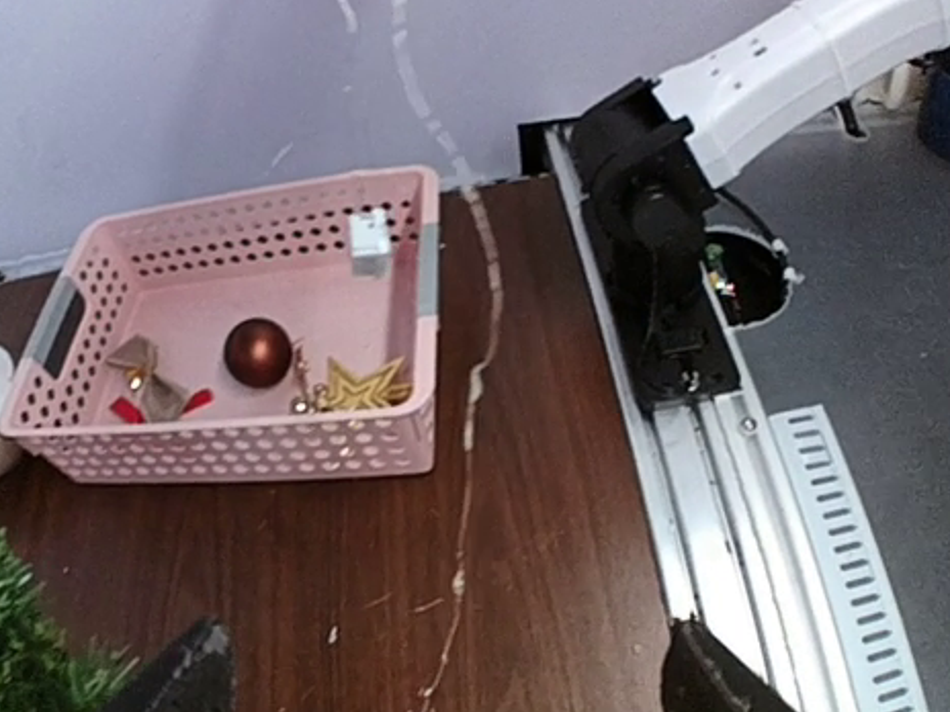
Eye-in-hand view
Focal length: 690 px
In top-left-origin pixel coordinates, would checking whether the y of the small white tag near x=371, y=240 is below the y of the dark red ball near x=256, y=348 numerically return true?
yes

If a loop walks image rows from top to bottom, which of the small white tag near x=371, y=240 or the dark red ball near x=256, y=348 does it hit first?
the small white tag

